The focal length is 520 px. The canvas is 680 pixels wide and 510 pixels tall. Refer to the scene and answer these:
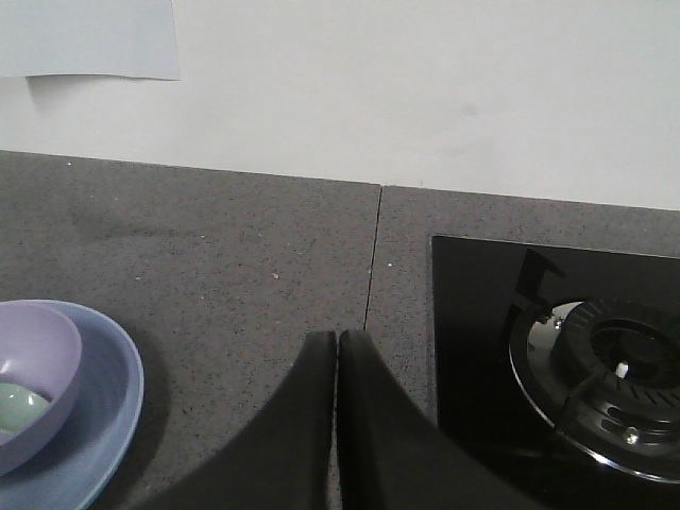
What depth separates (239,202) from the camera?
62.9 cm

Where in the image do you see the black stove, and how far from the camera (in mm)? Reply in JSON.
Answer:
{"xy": [553, 372], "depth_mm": 415}

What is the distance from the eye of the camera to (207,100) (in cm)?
63.2

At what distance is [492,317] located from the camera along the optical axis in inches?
18.77

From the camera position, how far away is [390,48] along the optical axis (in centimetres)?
56.6

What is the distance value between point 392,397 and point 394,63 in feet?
1.76

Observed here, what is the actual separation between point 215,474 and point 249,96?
0.60 m

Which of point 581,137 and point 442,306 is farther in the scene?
point 581,137

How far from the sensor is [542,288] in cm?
47.0

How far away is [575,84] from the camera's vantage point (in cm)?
56.1

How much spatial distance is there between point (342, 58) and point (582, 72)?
0.25 metres

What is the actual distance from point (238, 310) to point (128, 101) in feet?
1.08

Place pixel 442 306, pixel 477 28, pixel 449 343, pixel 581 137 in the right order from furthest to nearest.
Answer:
pixel 581 137 > pixel 477 28 > pixel 442 306 > pixel 449 343

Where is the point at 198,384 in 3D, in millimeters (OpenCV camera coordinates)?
(-113, 113, 418)

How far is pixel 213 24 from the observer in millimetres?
577

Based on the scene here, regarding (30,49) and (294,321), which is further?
(30,49)

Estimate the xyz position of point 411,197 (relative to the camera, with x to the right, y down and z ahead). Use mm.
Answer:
(87, -54, 645)

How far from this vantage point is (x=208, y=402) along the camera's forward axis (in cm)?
40.5
